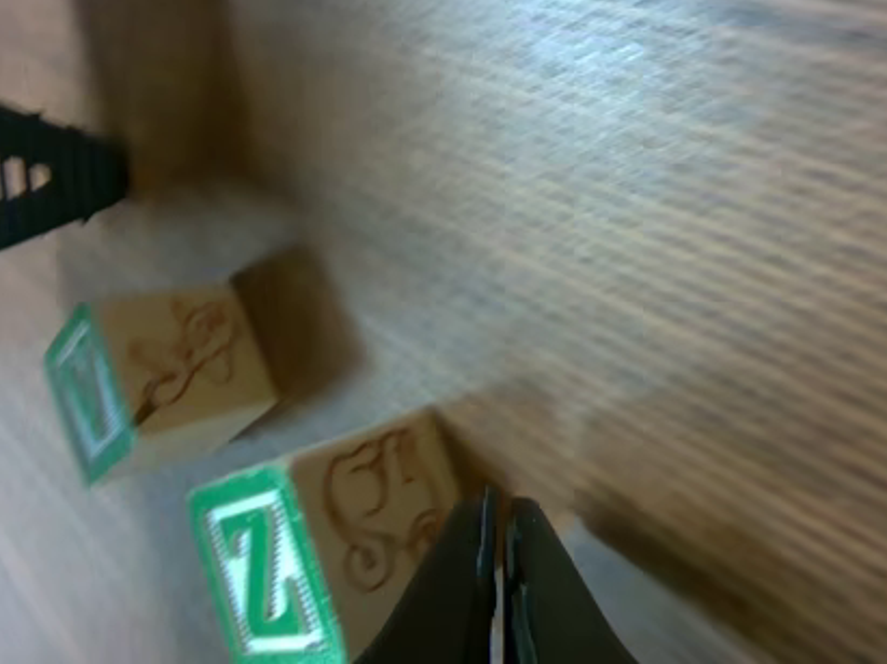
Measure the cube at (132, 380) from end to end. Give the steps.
Physical span ≈ 4.0 cm
Endpoints: (56, 401), (256, 349)
Span in pixels = √((256 - 56)² + (401 - 349)²) = 207 px
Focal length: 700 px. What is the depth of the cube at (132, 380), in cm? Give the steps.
Distance from the camera = focal length × physical span / span in pixels = 700 × 4.0 / 207 = 13.5 cm
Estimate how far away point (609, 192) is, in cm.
9.4
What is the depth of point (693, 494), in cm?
9.1
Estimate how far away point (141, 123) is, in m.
0.17
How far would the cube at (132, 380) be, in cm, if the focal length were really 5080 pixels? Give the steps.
Distance from the camera = focal length × physical span / span in pixels = 5080 × 4.0 / 207 = 98.2 cm
